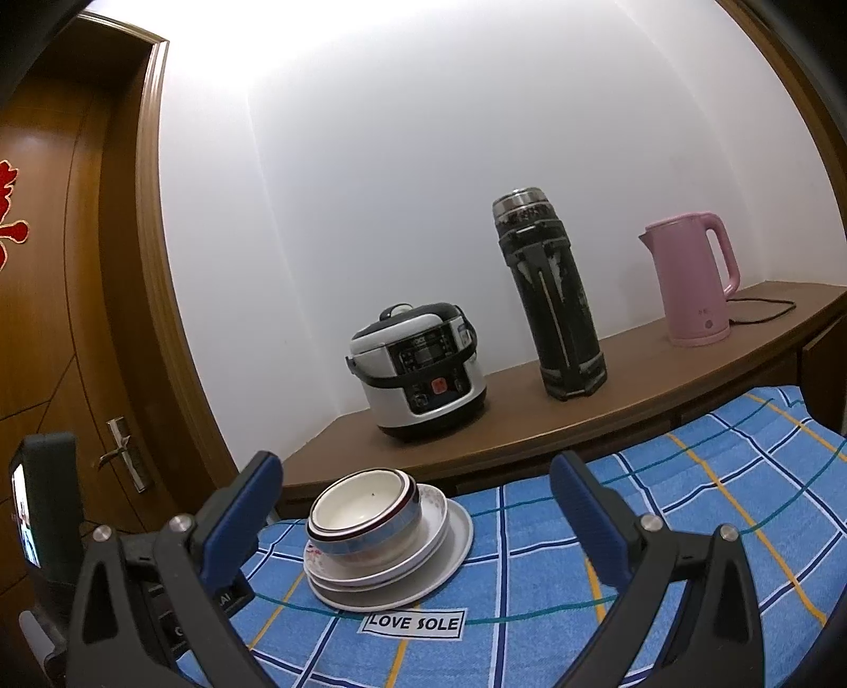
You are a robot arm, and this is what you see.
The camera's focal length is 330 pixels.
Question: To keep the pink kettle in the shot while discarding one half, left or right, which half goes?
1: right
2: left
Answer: 2: left

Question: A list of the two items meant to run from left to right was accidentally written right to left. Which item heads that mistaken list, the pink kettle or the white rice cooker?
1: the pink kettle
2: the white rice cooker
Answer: 1: the pink kettle

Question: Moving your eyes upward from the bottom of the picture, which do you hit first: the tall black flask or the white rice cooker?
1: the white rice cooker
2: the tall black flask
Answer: 1: the white rice cooker

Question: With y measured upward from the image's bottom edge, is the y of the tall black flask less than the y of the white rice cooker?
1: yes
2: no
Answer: 2: no

